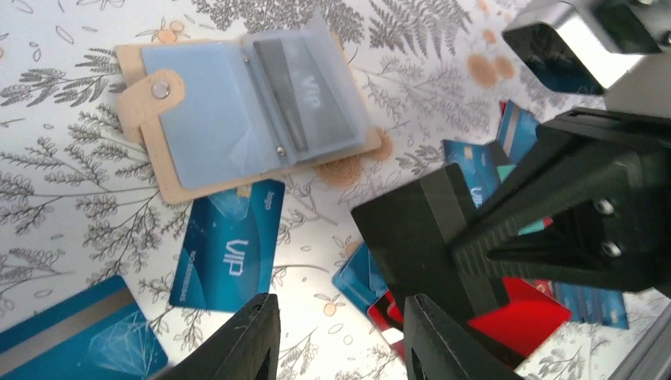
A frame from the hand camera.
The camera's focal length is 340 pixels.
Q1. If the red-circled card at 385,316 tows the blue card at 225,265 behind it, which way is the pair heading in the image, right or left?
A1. Right

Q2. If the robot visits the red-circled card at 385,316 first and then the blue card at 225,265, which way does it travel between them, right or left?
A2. Left

